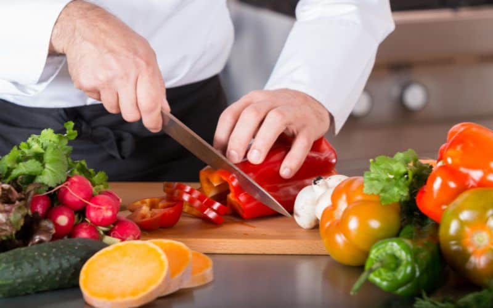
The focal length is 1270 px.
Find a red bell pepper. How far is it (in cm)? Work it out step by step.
Location: (270, 177)
Opposite edges: (207, 196), (336, 158)
Apparent size = sqrt((336 - 207)^2 + (196 - 158)^2) = 134 px
Physical size ≈ 14.6 cm
Depth = focal length * physical size / apparent size = 1270 * 14.6 / 134 = 138.4 cm
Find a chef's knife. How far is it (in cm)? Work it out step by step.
Location: (215, 159)
Opposite edges: (161, 113), (289, 216)
Apparent size = sqrt((289 - 161)^2 + (216 - 113)^2) = 164 px
Physical size ≈ 17.3 cm
Depth = focal length * physical size / apparent size = 1270 * 17.3 / 164 = 134.0 cm
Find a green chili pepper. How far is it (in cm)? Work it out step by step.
Location: (405, 262)
Opposite edges: (350, 292), (437, 244)
Apparent size = sqrt((437 - 350)^2 + (292 - 244)^2) = 99 px
Physical size ≈ 8.5 cm
Depth = focal length * physical size / apparent size = 1270 * 8.5 / 99 = 109.0 cm
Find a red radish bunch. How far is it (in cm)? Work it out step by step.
Location: (85, 211)
Opposite edges: (32, 196), (140, 230)
Apparent size = sqrt((140 - 32)^2 + (230 - 196)^2) = 113 px
Physical size ≈ 10.8 cm
Depth = focal length * physical size / apparent size = 1270 * 10.8 / 113 = 121.4 cm
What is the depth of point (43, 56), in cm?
133.3
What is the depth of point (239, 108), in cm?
138.0
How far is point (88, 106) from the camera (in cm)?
147.8
